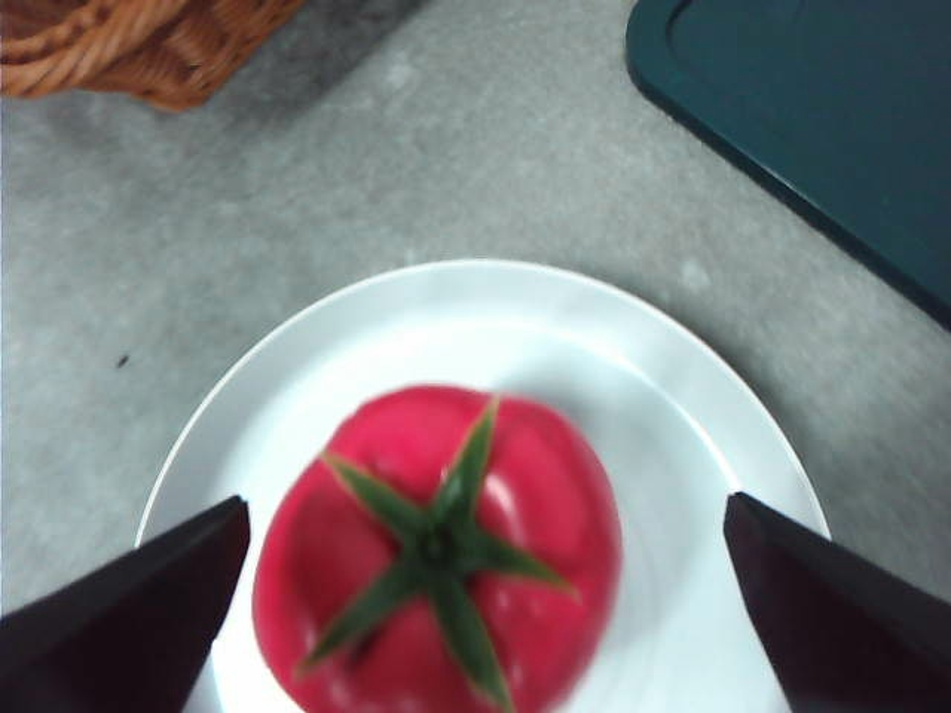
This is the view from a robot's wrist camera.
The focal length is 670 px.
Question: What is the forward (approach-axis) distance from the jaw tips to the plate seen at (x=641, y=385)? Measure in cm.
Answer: 6.7 centimeters in the pointing direction.

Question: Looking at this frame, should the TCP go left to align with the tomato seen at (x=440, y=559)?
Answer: Yes.

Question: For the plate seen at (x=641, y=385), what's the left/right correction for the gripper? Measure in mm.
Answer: Maybe 42 millimeters to the right.

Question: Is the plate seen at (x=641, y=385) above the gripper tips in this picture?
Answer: Yes.

